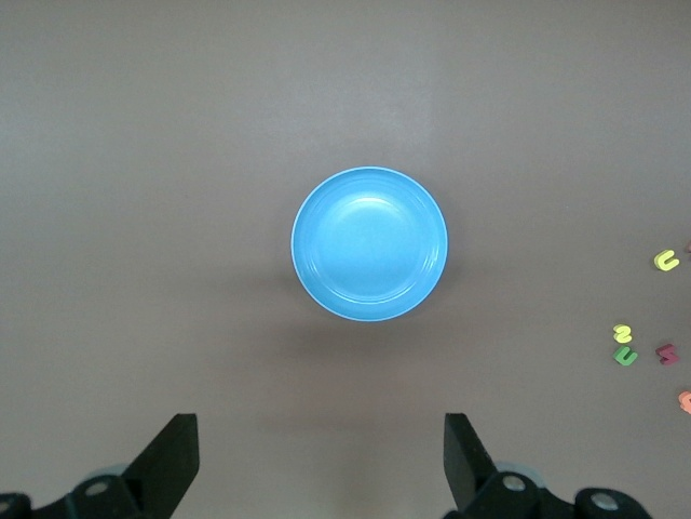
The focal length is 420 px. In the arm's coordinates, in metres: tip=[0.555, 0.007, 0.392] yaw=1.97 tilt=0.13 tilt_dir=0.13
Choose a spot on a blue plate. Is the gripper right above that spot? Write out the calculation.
Blue plate: at (370, 243)
Spot straight below the gripper: (351, 248)
Gap right in the picture ≈ 0.025 m
Gap up in the picture ≈ 0.006 m
Picture right, in the arm's axes = (cos(yaw), sin(yaw)) = (cos(1.97), sin(1.97)) = (-0.389, 0.921)
Picture up, in the arm's axes = (-sin(yaw), cos(yaw)) = (-0.921, -0.389)
Move = gap right · picture right + gap up · picture up = 0.025 · (-0.389, 0.921) + 0.006 · (-0.921, -0.389) = (-0.015, 0.021) m
Target = tip + move = (0.555, 0.007) + (-0.015, 0.021) = (0.540, 0.028) m
Length of the move = √((-0.015)² + 0.021²) = 0.026 m
Lined up (within 0.02 m)? 0.026 ≥ 0.02, so no
